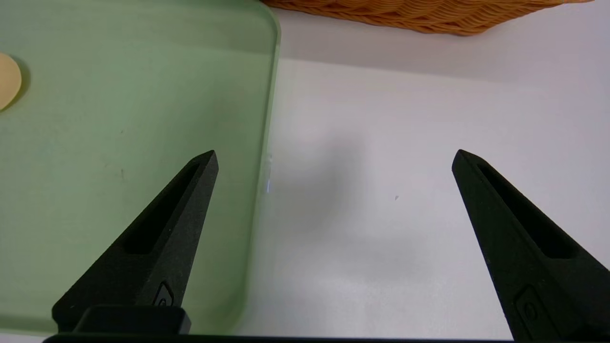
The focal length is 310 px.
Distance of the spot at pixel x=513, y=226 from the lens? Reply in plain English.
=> It's about 0.078 metres away.
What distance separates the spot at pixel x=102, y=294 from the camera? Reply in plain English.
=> Looks like 0.062 metres.
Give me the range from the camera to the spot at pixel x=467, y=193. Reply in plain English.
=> 0.104 metres, roughly.
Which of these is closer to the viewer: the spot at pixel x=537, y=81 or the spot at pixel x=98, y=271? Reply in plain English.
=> The spot at pixel x=98, y=271 is closest.
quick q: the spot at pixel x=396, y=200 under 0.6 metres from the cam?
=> yep
